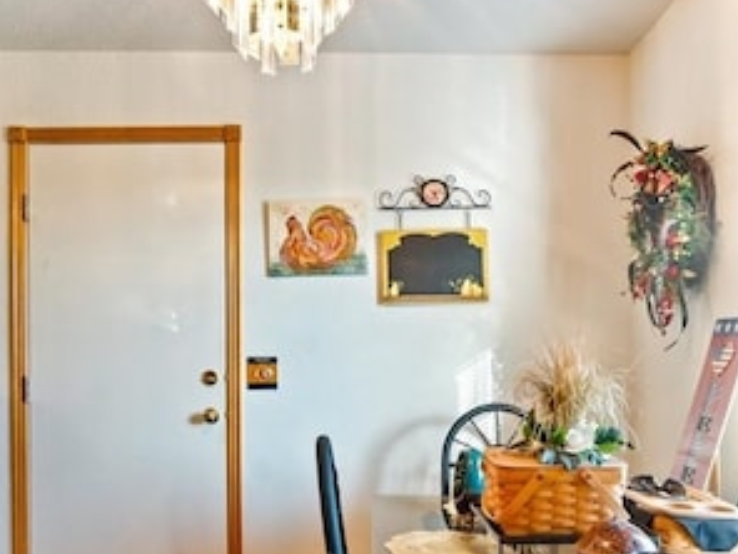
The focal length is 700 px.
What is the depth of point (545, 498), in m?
1.513
